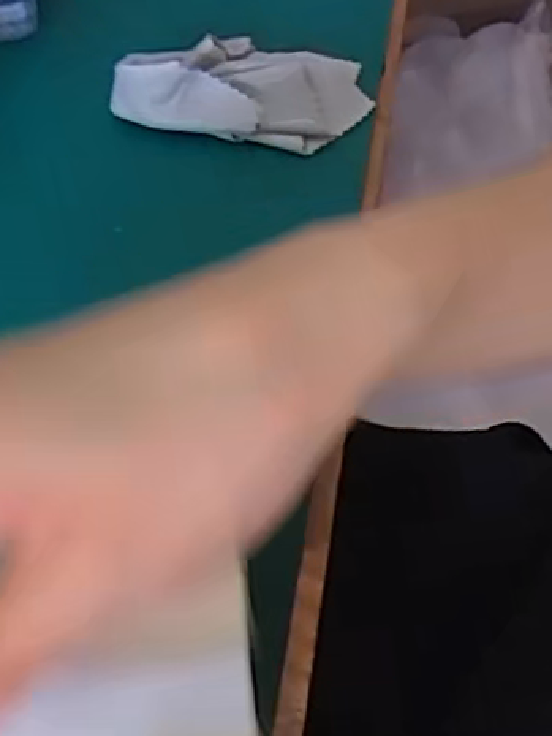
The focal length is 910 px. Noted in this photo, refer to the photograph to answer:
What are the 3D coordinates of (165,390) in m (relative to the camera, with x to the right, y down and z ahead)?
(-0.021, 0.004, 0.171)

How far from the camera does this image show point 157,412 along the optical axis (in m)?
0.169

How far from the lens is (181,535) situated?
17.9cm

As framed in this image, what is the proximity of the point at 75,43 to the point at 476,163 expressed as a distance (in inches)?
25.78

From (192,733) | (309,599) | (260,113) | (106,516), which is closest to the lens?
(106,516)

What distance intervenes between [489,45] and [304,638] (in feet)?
3.074

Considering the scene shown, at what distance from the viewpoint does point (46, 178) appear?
409 mm

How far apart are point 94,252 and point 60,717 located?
0.273 metres

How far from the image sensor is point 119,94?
342 mm

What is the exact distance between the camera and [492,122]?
0.978 m

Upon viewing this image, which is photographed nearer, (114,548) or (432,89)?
(114,548)

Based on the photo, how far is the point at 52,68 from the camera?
0.401 meters

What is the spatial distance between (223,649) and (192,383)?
0.199ft

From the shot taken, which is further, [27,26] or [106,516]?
[27,26]

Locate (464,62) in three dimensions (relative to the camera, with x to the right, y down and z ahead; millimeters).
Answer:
(212, -344, 1010)

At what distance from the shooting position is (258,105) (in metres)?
0.342

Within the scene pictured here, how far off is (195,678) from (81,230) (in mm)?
272

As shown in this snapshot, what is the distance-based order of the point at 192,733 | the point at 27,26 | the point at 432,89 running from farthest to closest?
the point at 432,89
the point at 27,26
the point at 192,733

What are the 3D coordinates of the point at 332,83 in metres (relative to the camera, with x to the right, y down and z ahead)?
(0.023, -0.115, 0.362)

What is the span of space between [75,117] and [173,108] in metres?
0.086

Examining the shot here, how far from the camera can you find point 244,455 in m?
0.175

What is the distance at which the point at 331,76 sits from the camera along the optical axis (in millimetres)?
364

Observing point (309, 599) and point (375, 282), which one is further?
point (309, 599)
